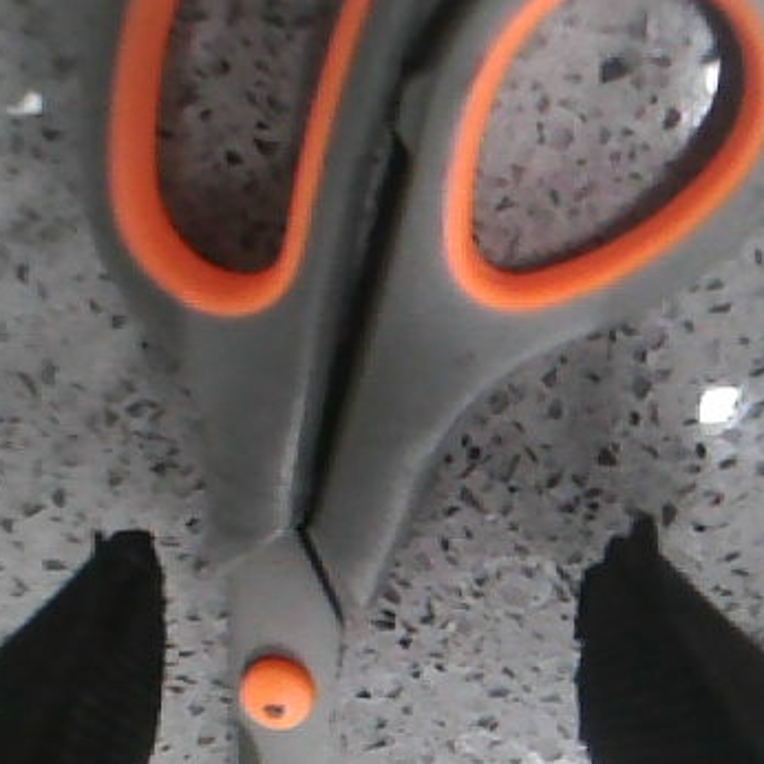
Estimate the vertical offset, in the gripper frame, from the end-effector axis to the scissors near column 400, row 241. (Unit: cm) The scissors near column 400, row 241 are 3.4 cm up.
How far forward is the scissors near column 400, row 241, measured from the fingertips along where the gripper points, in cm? The scissors near column 400, row 241: 2.3 cm.
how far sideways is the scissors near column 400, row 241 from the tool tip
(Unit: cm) Looks like 0.3 cm right.
